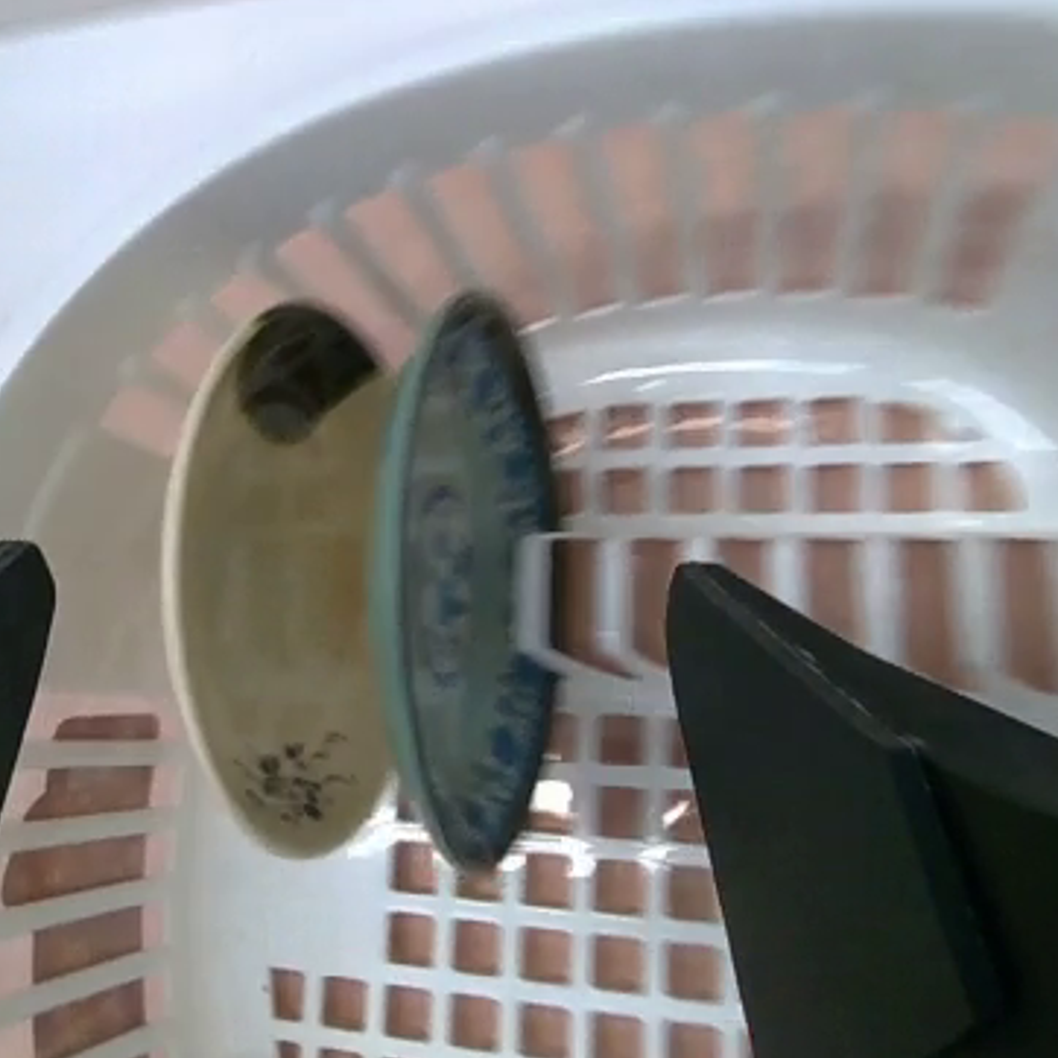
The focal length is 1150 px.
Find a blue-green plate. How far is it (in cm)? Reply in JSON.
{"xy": [466, 469], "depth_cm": 32.4}
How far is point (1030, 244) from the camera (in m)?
0.284
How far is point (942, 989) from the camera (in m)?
0.074
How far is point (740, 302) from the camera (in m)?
0.358
